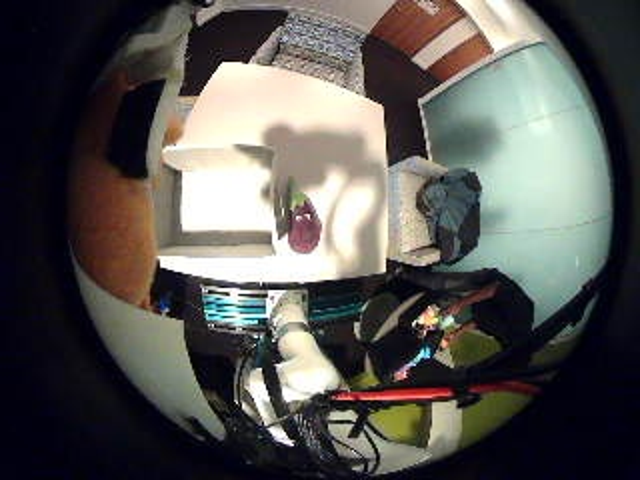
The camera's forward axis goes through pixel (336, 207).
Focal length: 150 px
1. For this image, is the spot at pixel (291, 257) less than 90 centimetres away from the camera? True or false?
True
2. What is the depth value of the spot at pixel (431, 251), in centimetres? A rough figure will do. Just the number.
104
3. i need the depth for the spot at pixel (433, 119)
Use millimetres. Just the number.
2055
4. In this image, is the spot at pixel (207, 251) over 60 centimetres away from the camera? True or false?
False
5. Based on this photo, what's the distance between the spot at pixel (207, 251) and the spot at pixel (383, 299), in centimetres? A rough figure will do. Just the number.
169
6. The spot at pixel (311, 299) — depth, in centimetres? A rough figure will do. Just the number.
47
